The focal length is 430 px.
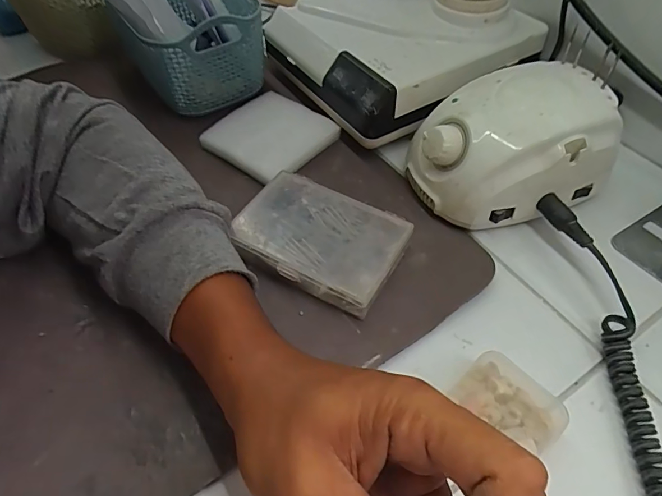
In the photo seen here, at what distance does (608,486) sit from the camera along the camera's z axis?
0.228 metres

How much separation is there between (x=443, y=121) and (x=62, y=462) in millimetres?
328

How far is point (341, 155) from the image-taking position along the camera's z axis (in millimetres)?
391

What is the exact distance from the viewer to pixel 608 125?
1.001 feet

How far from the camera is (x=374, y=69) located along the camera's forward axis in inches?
14.30

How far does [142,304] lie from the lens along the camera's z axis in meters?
0.259

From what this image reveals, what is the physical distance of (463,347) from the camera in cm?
27.9

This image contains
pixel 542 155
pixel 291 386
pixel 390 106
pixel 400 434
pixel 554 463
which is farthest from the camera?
pixel 390 106

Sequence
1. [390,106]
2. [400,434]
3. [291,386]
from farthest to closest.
[390,106] > [291,386] > [400,434]

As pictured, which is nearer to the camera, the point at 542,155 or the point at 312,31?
the point at 542,155

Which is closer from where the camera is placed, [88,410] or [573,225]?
[88,410]

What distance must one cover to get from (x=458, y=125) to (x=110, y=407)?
29.5 centimetres

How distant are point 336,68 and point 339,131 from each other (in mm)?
55

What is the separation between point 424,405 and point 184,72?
35.2 centimetres

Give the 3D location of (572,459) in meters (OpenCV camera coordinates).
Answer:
(0.130, 0.114, 0.231)

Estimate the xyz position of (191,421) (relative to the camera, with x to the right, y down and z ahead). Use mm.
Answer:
(-82, 102, 251)

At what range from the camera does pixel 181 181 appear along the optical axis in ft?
0.942

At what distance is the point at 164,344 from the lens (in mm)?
279

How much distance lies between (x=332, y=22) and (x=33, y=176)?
304 mm

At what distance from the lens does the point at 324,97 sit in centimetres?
40.4

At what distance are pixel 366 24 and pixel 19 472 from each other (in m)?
0.435

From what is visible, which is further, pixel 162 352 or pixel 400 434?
pixel 162 352

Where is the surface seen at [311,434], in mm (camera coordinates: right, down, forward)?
(-8, 73, 169)
